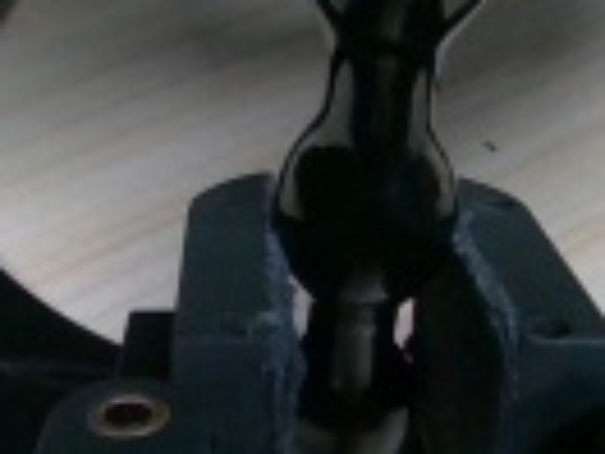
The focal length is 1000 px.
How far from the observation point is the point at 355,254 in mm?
88

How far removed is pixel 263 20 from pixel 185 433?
19.8 centimetres

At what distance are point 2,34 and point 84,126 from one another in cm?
4.4

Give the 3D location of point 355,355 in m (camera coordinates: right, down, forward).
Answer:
(0.005, 0.012, 0.093)

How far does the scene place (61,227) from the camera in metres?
0.198

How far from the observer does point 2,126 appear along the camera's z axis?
0.220 meters

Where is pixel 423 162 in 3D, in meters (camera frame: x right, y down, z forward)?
(0.010, -0.006, 0.086)

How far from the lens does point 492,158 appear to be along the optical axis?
22.1 centimetres

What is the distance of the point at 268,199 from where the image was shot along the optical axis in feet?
0.317

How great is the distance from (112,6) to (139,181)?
0.228 feet

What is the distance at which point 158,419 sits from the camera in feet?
0.236

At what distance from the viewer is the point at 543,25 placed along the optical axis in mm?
261

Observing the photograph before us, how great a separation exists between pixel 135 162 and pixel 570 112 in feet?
0.333

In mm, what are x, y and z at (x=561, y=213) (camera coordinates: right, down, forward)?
(53, -3, 209)

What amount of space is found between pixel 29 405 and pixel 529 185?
0.121 meters

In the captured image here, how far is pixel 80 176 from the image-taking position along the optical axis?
209 millimetres

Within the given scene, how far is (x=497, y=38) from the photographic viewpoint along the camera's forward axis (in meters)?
0.255
